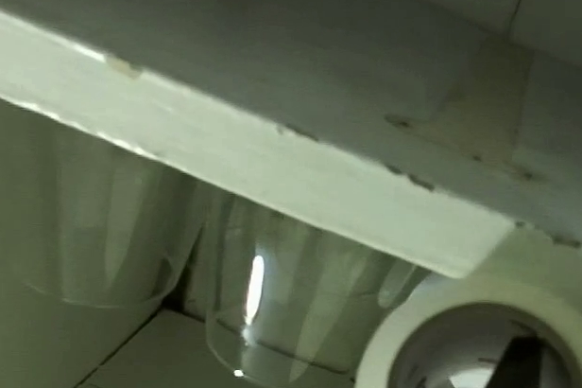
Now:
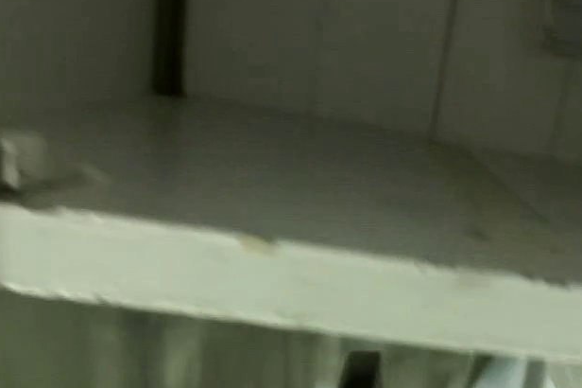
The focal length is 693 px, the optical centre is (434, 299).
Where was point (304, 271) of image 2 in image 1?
[164, 105]
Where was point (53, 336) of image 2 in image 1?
[23, 132]
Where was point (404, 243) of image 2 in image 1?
[296, 107]
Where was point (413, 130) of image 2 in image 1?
[486, 23]
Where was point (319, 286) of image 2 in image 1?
[178, 124]
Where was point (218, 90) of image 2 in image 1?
out of view
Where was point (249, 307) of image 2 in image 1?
[111, 129]
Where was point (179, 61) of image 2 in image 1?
out of view
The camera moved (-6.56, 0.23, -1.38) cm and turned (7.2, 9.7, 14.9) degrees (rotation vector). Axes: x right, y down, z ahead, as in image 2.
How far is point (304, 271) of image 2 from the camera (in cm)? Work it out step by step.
Same point in image 1: (164, 105)
Lens distortion: small
Corrected for the turn = (164, 105) rotated by (-7.2, -9.7, -14.9) degrees = (-7, 278)
Disparity in x = -7 - 304 = -311 px
Pixels from centre = -7 - 434 = -441 px
Depth = (focal length × move right - pixels from centre × move ahead) / disparity = (693 × (-6.56) - (-441) × (-1.38)) / (-311) = (-4546.08 - 608.58) / (-311) = -5154.66 / (-311) = 16.6 cm
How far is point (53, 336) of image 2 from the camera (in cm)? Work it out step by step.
Same point in image 1: (23, 132)
Lens distortion: small
Corrected for the turn = (23, 132) rotated by (-7.2, -9.7, -14.9) degrees = (-169, 345)
Disparity in x = -169 - 53 = -222 px
Pixels from centre = -169 - 434 = -603 px
Depth = (focal length × move right - pixels from centre × move ahead) / disparity = (693 × (-6.56) - (-603) × (-1.38)) / (-222) = (-4546.08 - 832.14) / (-222) = -5378.22 / (-222) = 24.2 cm
